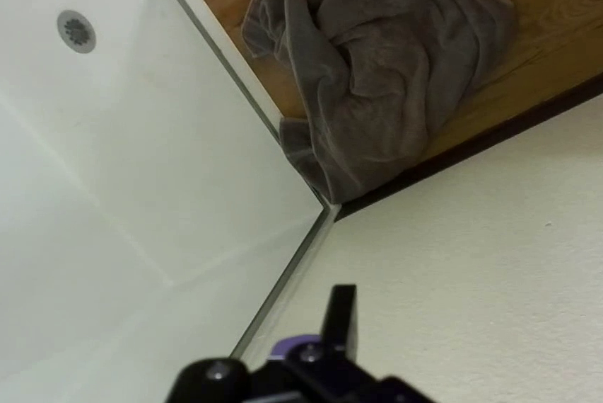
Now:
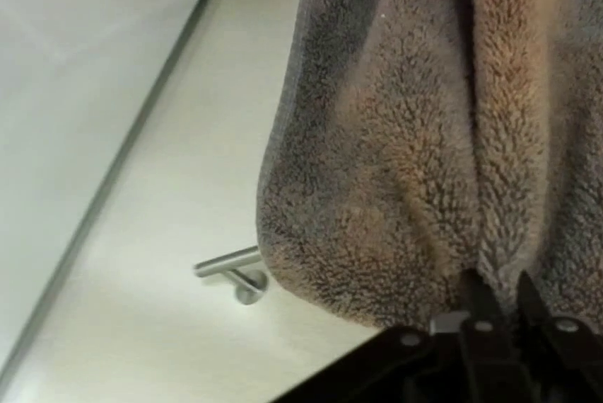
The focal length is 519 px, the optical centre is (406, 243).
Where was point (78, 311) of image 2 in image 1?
out of view
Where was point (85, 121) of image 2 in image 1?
[180, 354]
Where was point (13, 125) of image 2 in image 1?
[105, 360]
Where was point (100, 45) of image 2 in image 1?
[209, 276]
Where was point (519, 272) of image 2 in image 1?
moved
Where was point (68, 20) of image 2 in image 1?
[184, 253]
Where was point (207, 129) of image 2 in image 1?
hidden
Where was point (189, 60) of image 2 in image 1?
[294, 288]
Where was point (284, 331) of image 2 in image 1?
out of view
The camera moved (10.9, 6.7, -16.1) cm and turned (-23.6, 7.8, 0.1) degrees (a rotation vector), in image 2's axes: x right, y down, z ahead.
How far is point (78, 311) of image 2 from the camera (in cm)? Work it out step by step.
In image 1: out of view, so can't triangulate
Depth ≈ 86.7 cm
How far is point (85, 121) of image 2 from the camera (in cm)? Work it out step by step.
In image 1: (180, 354)
Lens distortion: small
Corrected for the turn = (180, 354) rotated by (23.6, -7.8, -0.1) degrees = (90, 137)
Parallax in y = 137 − 121 = 16 px
Pixels from centre = 137 − 243 = -106 px
Depth = (focal length × move down − pixels from centre × move ahead) / parallax = (519 × 6.7 − (-106) × (-16.1)) / 16 = (3477.3 − 1706.6) / 16 = 1770.7 / 16 = 110.7 cm
